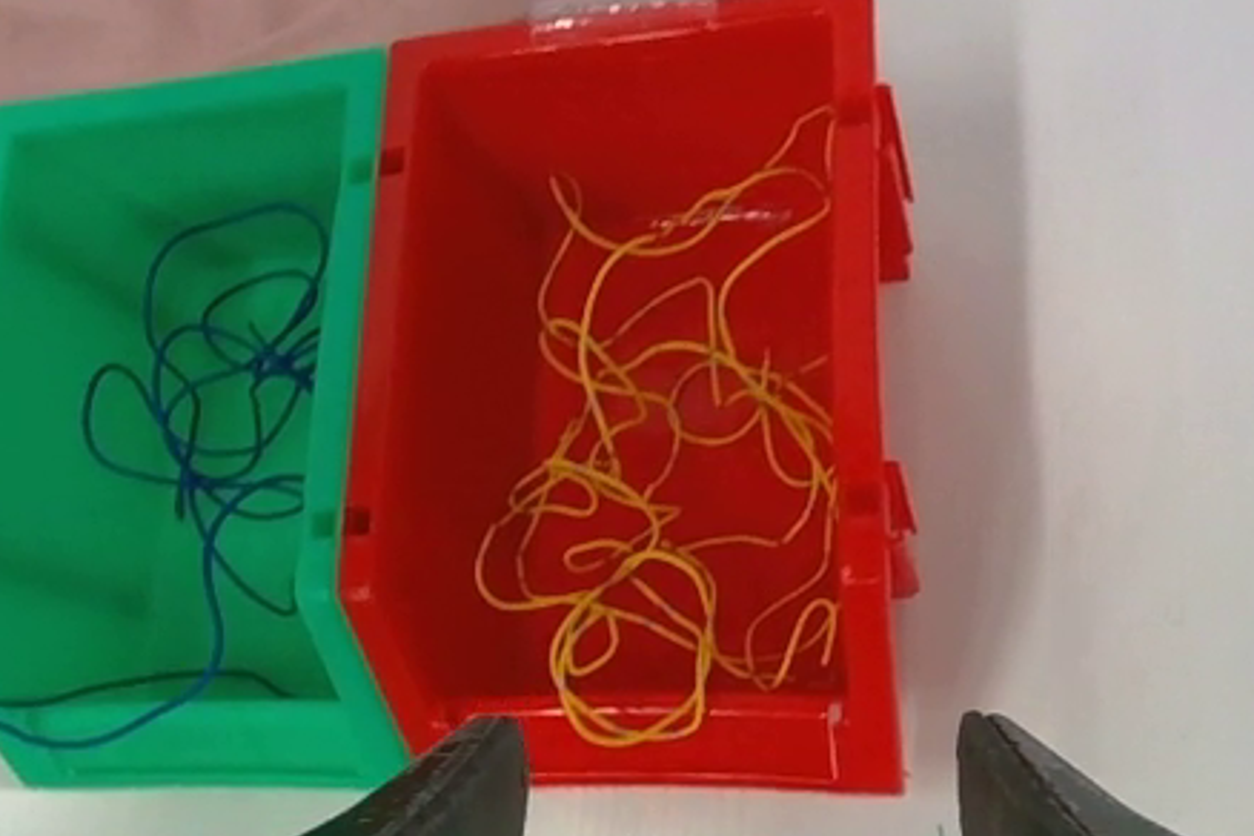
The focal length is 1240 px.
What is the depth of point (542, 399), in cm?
35.2
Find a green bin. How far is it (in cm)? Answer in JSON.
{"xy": [158, 737], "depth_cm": 31.9}
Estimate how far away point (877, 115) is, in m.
0.270
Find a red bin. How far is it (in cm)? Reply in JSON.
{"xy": [628, 35], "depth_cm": 28.8}
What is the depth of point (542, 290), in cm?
35.8
